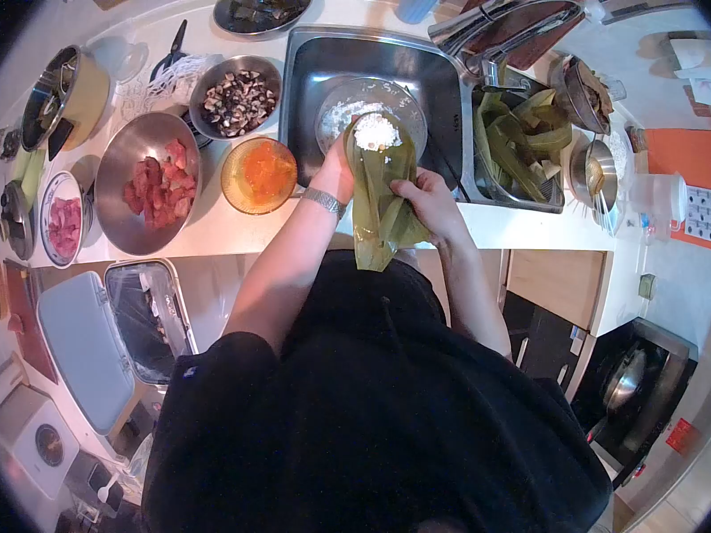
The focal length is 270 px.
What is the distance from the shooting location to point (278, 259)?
0.31m

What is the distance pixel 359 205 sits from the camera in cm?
31.6

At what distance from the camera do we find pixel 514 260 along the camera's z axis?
136.7 cm

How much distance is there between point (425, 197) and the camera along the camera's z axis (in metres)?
0.32

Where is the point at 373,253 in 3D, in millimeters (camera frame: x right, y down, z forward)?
(21, -16, 319)

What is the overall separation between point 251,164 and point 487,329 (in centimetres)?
44.6

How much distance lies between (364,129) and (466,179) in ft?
1.06

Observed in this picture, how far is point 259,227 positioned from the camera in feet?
1.59

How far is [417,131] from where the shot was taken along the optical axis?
60.5 cm

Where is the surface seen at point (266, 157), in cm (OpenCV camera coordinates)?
(-14.8, -18.1, 40.9)

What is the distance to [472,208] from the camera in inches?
21.97

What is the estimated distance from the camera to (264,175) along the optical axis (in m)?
0.43

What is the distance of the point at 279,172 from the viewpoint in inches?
17.06

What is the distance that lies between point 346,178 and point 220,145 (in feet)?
0.93

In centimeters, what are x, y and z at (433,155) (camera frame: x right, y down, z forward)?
(18.8, -27.2, 60.8)
